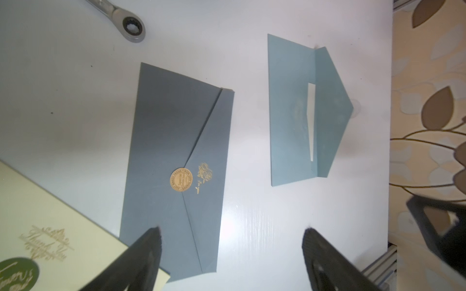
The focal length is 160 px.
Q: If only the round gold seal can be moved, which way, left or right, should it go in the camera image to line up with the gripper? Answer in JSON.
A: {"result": "right"}
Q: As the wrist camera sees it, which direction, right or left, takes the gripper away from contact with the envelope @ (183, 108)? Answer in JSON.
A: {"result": "right"}
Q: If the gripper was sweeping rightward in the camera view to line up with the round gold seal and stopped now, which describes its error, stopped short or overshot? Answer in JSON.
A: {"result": "overshot"}
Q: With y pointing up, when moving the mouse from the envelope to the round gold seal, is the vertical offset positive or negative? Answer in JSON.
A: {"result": "negative"}
